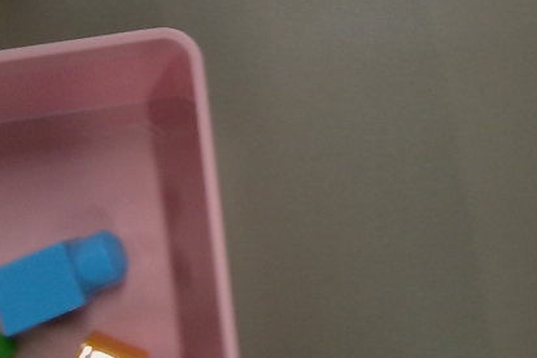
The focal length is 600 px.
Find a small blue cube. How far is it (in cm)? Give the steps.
Pixel: (51, 282)
Edges: (46, 247), (71, 310)
Span in pixels = sqrt((71 - 46)^2 + (310 - 247)^2) = 68 px
Real span ≈ 3.1 cm
Distance from the camera = focal length * real span / span in pixels = 600 * 3.1 / 68 = 27.4 cm
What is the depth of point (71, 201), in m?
0.31
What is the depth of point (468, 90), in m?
0.33
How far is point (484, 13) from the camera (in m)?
0.33
